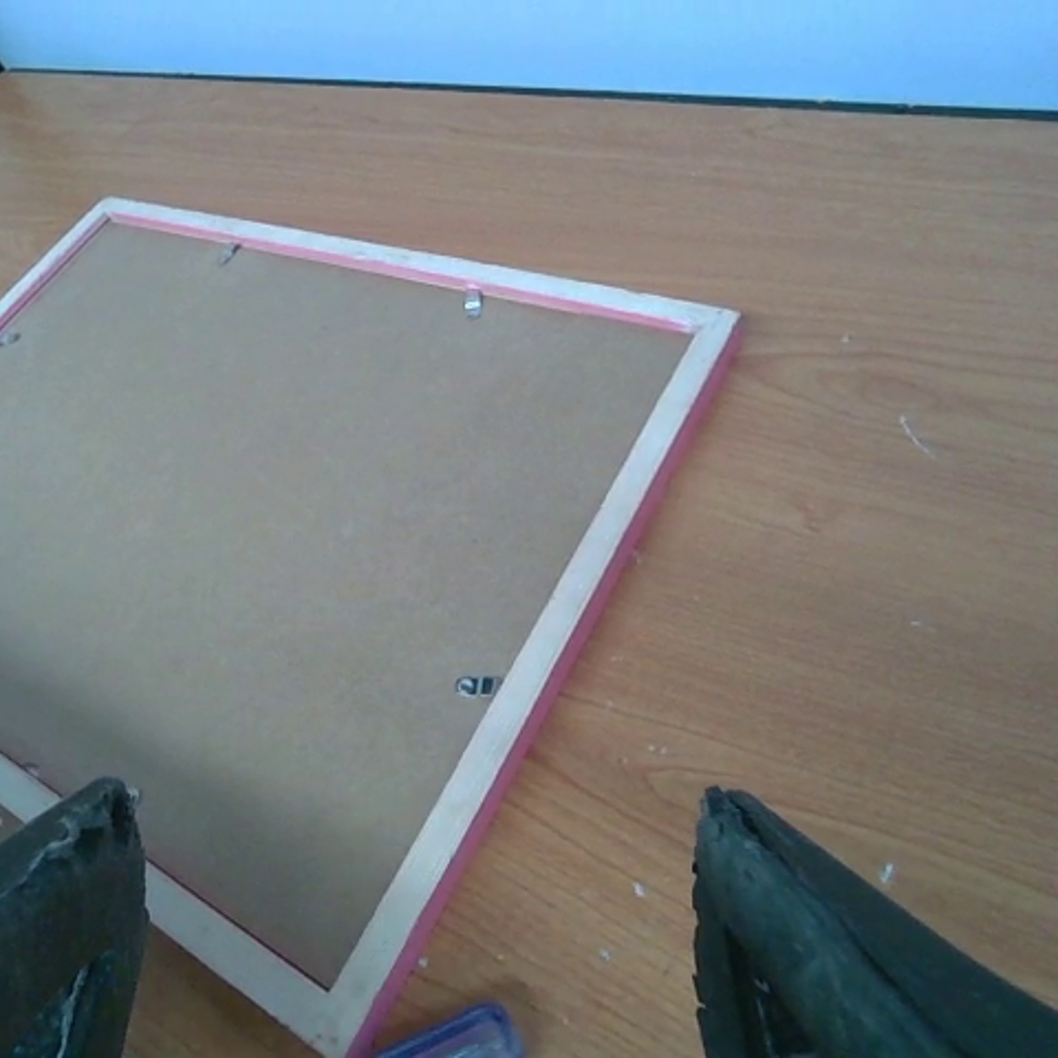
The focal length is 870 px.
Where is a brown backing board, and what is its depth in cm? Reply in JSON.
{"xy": [201, 541], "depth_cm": 40.5}
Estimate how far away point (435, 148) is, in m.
0.551
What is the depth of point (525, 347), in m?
0.425
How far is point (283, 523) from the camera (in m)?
0.398
